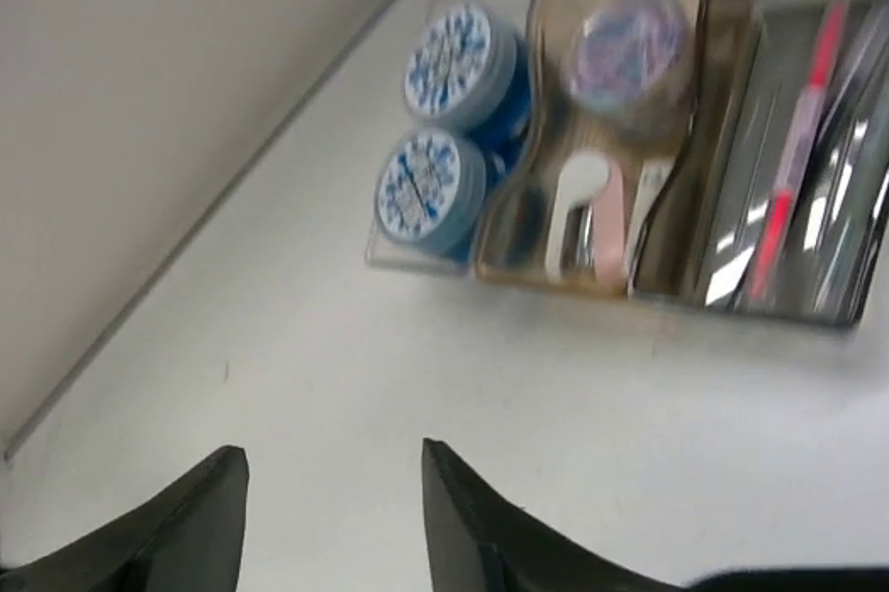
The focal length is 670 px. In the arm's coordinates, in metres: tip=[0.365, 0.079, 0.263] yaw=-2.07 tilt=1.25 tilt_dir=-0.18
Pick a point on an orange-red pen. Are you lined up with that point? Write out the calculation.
Orange-red pen: pixel (796, 121)
Spot straight below the gripper: (694, 498)
Gap right in the picture ≈ 0.068 m
Gap up in the picture ≈ 0.164 m
Picture right, in the arm's axes = (cos(yaw), sin(yaw)) = (cos(-2.07), sin(-2.07)) = (-0.479, -0.878)
Picture up, in the arm's axes = (-sin(yaw), cos(yaw)) = (0.878, -0.479)
Move = gap right × picture right + gap up × picture up = 0.068 × (-0.479, -0.878) + 0.164 × (0.878, -0.479) = (0.111, -0.138) m
New position = tip + move = (0.365, 0.079) + (0.111, -0.138) = (0.476, -0.059) m
Length of the move = √(0.111² + (-0.138)²) = 0.177 m
Lined up (within 0.02 m)? 0.177 ≥ 0.02, so no
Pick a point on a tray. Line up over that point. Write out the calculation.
Tray: pixel (511, 228)
Spot straight below the gripper: (694, 498)
Gap right in the picture ≈ -0.051 m
Gap up in the picture ≈ 0.133 m
Picture right, in the arm's axes = (cos(yaw), sin(yaw)) = (cos(-2.07), sin(-2.07)) = (-0.479, -0.878)
Picture up, in the arm's axes = (-sin(yaw), cos(yaw)) = (0.878, -0.479)
Move = gap right × picture right + gap up × picture up = -0.051 × (-0.479, -0.878) + 0.133 × (0.878, -0.479) = (0.141, -0.019) m
New position = tip + move = (0.365, 0.079) + (0.141, -0.019) = (0.506, 0.060) m
Length of the move = √(0.141² + (-0.019)²) = 0.142 m
Lined up before moving (within 0.02 m)? 0.142 ≥ 0.02, so no
